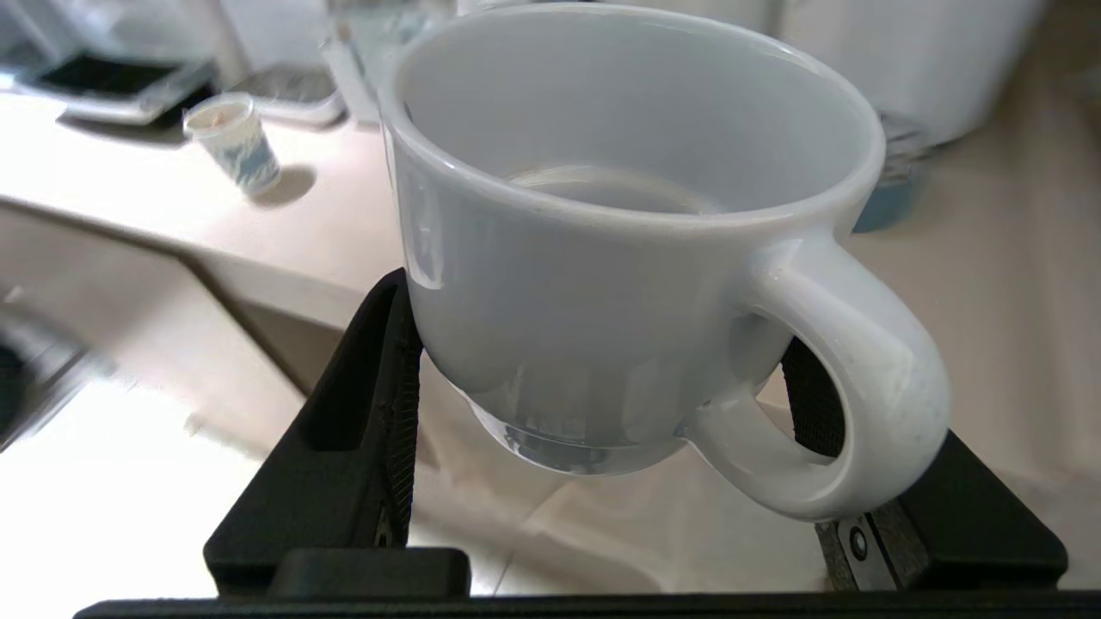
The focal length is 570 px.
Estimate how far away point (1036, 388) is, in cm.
37.1
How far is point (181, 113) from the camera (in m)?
0.796
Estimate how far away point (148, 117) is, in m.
0.729
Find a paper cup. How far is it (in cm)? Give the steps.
Location: (232, 142)
Endpoints: (216, 163), (260, 120)
Apparent size = √((260 − 216)² + (163 − 120)²) = 62 px
Actual size ≈ 6.7 cm
Depth = focal length × actual size / apparent size = 570 × 6.7 / 62 = 61.6 cm
